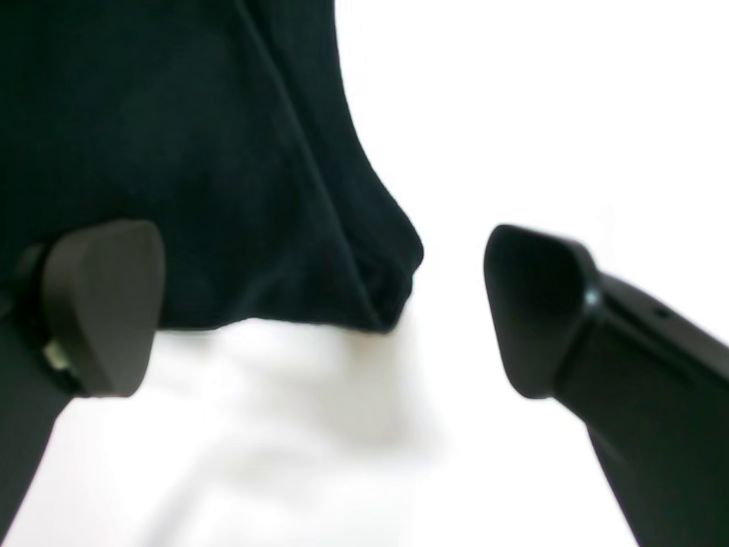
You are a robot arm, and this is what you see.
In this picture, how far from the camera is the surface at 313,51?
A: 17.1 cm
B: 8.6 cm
A

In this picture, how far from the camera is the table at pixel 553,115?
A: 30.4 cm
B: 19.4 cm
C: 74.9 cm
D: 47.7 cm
B

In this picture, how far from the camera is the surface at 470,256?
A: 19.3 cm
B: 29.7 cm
A

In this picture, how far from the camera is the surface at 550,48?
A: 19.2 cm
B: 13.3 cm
A

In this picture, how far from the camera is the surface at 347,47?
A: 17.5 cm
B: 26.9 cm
A

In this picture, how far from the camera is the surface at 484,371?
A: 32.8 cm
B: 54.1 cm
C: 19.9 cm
C

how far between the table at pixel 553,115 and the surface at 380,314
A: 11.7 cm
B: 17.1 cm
A

